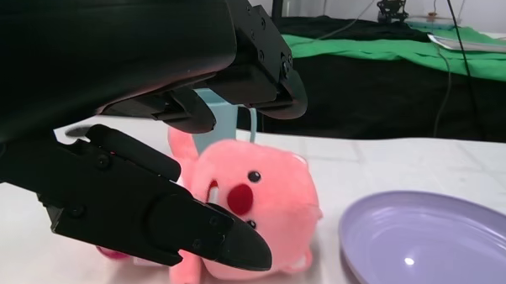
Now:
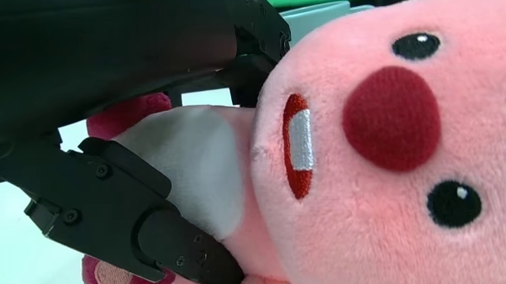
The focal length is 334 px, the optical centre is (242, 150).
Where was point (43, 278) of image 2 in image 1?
[28, 260]
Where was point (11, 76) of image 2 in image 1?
on the gripper
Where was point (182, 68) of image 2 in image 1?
on the gripper
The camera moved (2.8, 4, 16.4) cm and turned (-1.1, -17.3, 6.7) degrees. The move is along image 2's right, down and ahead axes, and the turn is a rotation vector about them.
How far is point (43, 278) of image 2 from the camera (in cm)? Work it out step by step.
Same point in image 1: (28, 260)
Lens distortion: small
Without the rotation = (28, 260) rotated by (1.1, 17.3, -6.7) degrees = (162, 256)
Parallax in x = 162 - 43 = 119 px
Pixels from centre = 162 - 242 = -80 px
Depth = (focal length * move right - pixels from centre * move ahead) / parallax = (334 * 2.8 - (-80) * 16.4) / 119 = (935.2 - (-1312)) / 119 = 2247.2 / 119 = 18.9 cm
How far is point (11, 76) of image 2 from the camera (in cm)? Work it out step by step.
Same point in image 1: it moves with the camera, so can't triangulate
Estimated depth ≈ 5.3 cm
